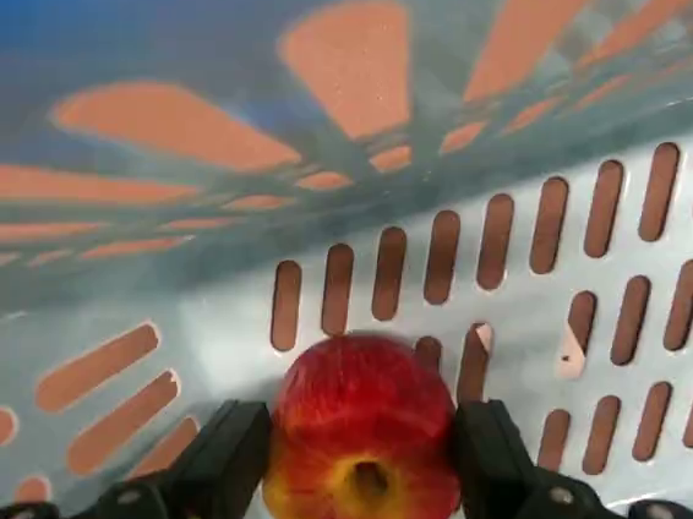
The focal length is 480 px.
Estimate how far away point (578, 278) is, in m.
0.19
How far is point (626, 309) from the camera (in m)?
0.19
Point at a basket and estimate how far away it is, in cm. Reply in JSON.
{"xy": [507, 168], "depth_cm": 18.2}
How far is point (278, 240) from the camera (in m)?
0.19
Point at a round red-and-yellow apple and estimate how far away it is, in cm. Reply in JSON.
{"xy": [360, 475], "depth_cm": 13.3}
